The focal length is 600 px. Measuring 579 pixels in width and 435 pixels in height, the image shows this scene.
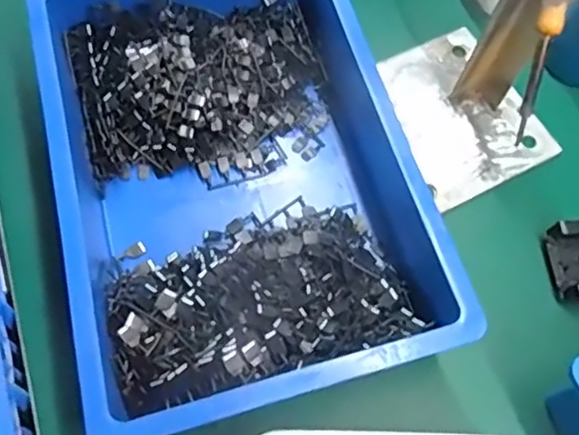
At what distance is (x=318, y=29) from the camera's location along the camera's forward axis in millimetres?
683

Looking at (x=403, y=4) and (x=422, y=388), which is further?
(x=403, y=4)

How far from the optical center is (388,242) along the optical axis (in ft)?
2.018

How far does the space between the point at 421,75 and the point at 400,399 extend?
370mm

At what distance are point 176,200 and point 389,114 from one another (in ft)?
0.783

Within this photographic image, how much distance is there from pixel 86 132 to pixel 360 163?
29.3 cm

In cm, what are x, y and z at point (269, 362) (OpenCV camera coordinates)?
(-1.6, 11.8, 49.7)

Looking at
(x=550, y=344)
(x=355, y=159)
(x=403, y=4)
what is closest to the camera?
(x=550, y=344)

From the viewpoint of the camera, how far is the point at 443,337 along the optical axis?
1.576 feet

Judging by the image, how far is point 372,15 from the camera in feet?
2.739

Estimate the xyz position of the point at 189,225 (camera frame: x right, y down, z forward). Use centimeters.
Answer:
(-10.3, 0.7, 62.0)

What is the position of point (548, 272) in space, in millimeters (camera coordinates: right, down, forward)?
(267, 56, 613)

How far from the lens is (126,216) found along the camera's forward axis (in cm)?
62.3

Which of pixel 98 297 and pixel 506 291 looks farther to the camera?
pixel 506 291

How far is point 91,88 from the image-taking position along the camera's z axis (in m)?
0.624

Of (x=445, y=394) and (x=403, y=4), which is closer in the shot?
(x=445, y=394)

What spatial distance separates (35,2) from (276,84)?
255 mm

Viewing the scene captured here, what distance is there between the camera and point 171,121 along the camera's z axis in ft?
1.999

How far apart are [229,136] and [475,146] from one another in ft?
0.915

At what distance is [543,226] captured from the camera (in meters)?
0.630

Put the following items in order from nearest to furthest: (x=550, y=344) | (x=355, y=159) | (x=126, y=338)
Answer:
(x=126, y=338) < (x=550, y=344) < (x=355, y=159)

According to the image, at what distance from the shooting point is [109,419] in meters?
0.448

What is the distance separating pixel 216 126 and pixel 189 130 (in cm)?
2.7
